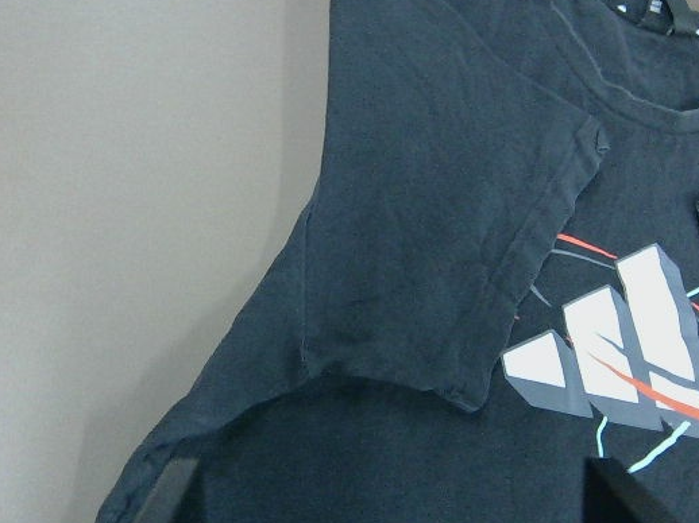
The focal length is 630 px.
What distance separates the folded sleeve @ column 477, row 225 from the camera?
34.8 centimetres
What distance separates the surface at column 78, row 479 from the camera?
27.1 centimetres
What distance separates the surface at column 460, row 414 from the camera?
32.6 centimetres
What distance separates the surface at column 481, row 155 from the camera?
35.8 centimetres
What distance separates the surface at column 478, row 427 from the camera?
32.7 centimetres
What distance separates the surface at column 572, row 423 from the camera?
34.6 centimetres
